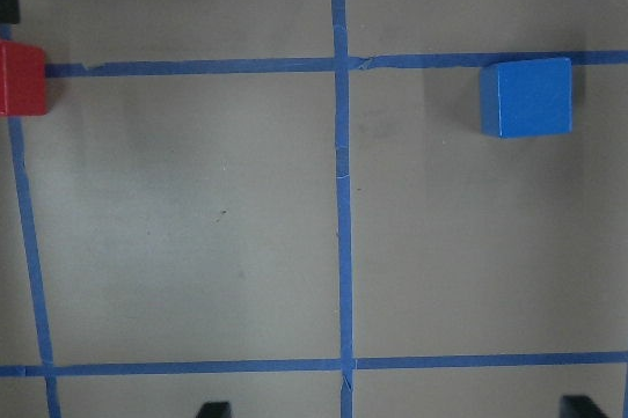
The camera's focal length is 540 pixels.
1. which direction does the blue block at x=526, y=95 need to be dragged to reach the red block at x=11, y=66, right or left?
left
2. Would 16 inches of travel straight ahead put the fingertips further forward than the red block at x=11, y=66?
yes
